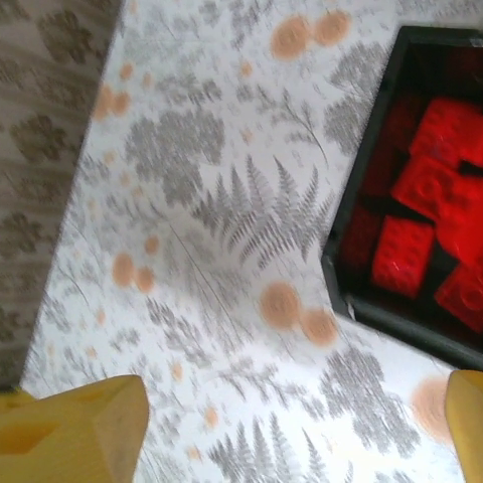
Pick right or left: which way should the red lego at [404, 252] move to be centred horizontally in this photo?
A) right B) left
=> B) left
From what you can see, is the red lego at [404, 252] narrow enough to fit between fingers opened to 6 cm?
A) No B) Yes
=> B) Yes
